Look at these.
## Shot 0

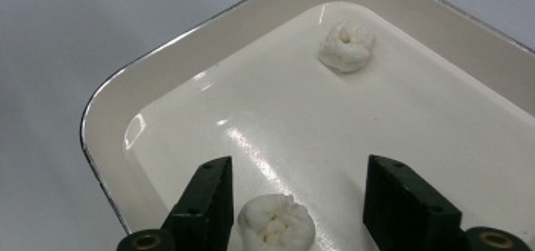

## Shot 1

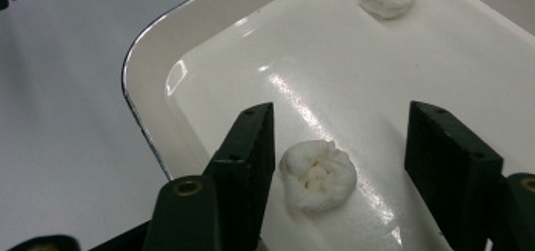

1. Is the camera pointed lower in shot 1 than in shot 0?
yes
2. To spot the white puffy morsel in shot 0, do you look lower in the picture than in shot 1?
yes
